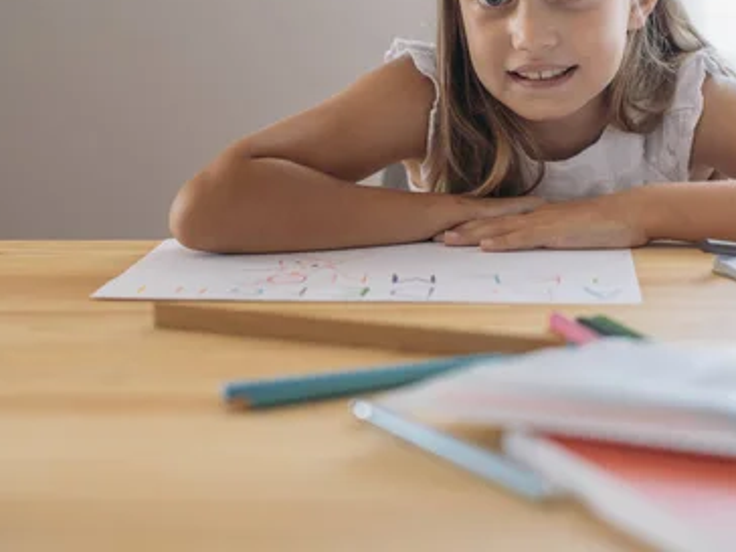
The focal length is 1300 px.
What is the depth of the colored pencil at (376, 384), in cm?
57.3
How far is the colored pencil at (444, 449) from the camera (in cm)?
48.3
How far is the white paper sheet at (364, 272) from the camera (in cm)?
87.5
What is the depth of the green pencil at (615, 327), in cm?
63.8
